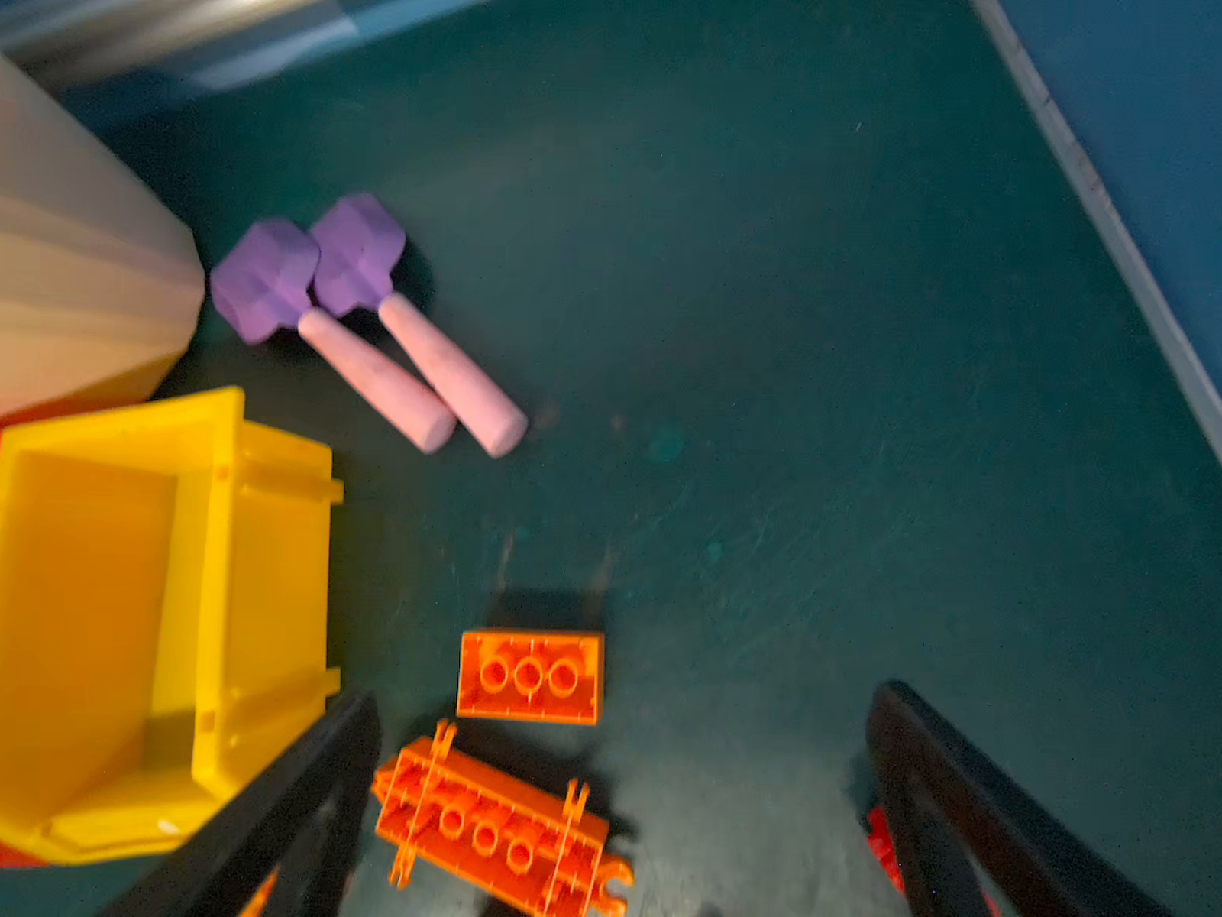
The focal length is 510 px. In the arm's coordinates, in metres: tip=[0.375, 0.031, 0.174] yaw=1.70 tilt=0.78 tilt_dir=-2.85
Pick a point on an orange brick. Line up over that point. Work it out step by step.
Orange brick: at (528, 677)
Where the gripper would land: (651, 642)
Gap right in the picture ~ -0.056 m
Gap up in the picture ~ -0.014 m
Picture right, in the arm's axes = (cos(yaw), sin(yaw)) = (cos(1.70), sin(1.70)) = (-0.129, 0.992)
Picture up, in the arm's axes = (-sin(yaw), cos(yaw)) = (-0.992, -0.129)
Move = gap right * picture right + gap up * picture up = -0.056 * (-0.129, 0.992) + (-0.014) * (-0.992, -0.129) = (0.021, -0.054) m
Target = tip + move = (0.375, 0.031) + (0.021, -0.054) = (0.396, -0.023) m
Length of the move = sqrt(0.021**2 + (-0.054)**2) = 0.058 m
Lined up before moving (within 0.02 m)? 0.058 >= 0.02, so no
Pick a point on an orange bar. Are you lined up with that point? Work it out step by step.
Orange bar: at (496, 826)
Where the gripper would land: (651, 642)
Gap right in the picture ~ -0.067 m
Gap up in the picture ~ -0.068 m
Picture right, in the arm's axes = (cos(yaw), sin(yaw)) = (cos(1.70), sin(1.70)) = (-0.129, 0.992)
Picture up, in the arm's axes = (-sin(yaw), cos(yaw)) = (-0.992, -0.129)
Move = gap right * picture right + gap up * picture up = -0.067 * (-0.129, 0.992) + (-0.068) * (-0.992, -0.129) = (0.076, -0.058) m
Target = tip + move = (0.375, 0.031) + (0.076, -0.058) = (0.451, -0.027) m
Length of the move = sqrt(0.076**2 + (-0.058)**2) = 0.096 m
Lined up (within 0.02 m)? 0.096 >= 0.02, so no
